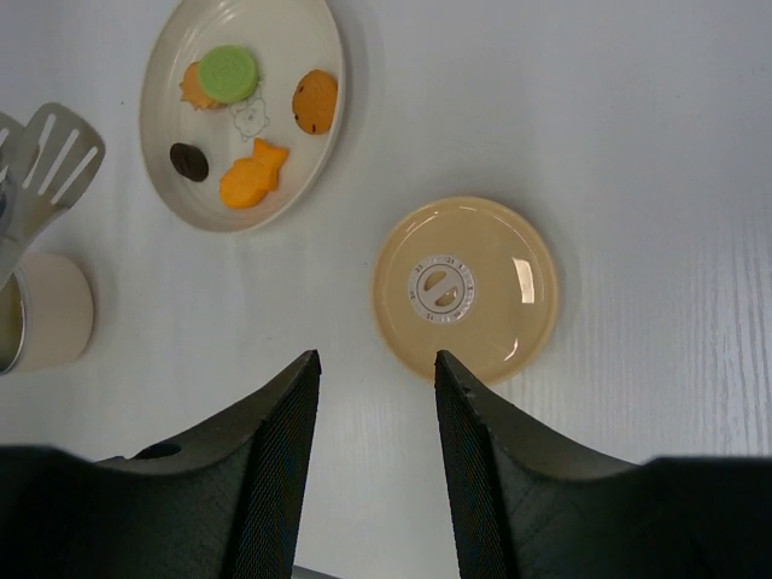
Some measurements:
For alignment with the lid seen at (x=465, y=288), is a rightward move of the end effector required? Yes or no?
yes
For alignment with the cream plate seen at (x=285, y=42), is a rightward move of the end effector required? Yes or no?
no
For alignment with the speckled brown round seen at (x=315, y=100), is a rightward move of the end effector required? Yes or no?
no
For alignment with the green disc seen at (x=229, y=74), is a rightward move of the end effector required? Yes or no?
no
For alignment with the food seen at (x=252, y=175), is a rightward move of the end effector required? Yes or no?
no
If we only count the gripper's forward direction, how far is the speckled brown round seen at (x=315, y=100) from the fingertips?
23.2 cm
